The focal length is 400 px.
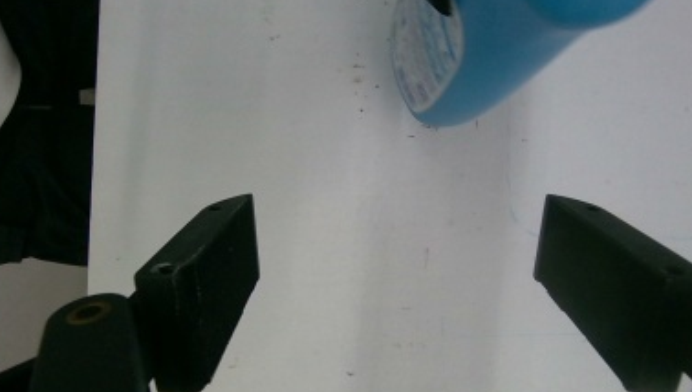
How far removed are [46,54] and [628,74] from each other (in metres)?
0.509

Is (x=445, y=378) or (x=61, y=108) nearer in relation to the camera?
(x=445, y=378)

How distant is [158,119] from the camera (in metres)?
0.285

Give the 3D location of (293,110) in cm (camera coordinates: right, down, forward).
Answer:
(-3.7, -6.2, 29.0)

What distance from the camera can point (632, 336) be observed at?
0.069 meters

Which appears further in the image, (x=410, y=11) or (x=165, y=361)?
(x=410, y=11)

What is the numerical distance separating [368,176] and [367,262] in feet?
0.205

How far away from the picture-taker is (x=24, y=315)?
813 mm

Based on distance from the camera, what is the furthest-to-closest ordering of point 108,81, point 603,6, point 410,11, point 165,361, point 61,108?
1. point 61,108
2. point 108,81
3. point 410,11
4. point 603,6
5. point 165,361

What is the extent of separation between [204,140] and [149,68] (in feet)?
0.209

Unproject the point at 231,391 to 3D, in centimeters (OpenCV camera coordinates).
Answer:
(-8.0, 13.7, 28.0)

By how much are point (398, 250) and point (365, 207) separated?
1.54 inches

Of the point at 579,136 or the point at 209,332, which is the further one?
the point at 579,136

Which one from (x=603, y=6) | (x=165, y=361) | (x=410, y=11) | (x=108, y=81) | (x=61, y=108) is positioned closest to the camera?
(x=165, y=361)

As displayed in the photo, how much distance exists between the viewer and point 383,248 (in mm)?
290

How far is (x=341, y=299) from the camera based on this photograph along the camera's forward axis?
28.7 cm

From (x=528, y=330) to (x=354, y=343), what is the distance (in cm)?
13.2

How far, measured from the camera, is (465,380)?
0.289 meters

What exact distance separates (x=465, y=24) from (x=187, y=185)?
21.8 cm

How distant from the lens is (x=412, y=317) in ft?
0.948

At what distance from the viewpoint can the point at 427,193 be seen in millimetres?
293

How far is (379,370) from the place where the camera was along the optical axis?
0.286 meters

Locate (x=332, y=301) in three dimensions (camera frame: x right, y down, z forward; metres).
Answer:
(-0.009, 0.076, 0.286)
